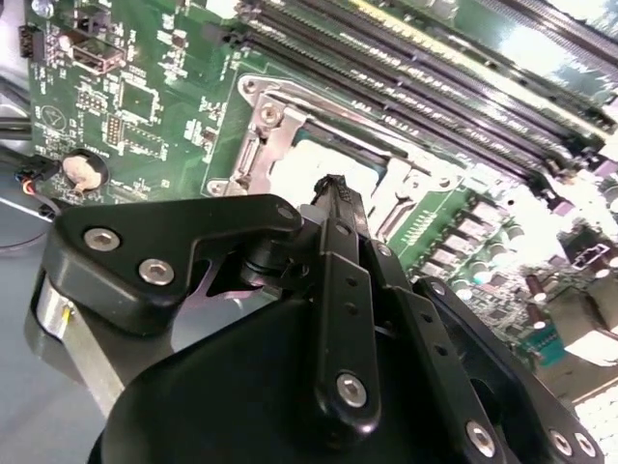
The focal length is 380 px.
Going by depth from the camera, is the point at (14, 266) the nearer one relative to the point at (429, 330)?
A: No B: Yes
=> A
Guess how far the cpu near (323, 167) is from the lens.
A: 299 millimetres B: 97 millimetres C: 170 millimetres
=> C
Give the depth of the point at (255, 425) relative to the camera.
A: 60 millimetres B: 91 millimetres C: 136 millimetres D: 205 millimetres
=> A
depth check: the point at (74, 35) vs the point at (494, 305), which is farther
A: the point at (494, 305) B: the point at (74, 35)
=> A
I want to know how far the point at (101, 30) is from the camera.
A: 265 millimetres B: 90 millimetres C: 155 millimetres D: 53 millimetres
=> C
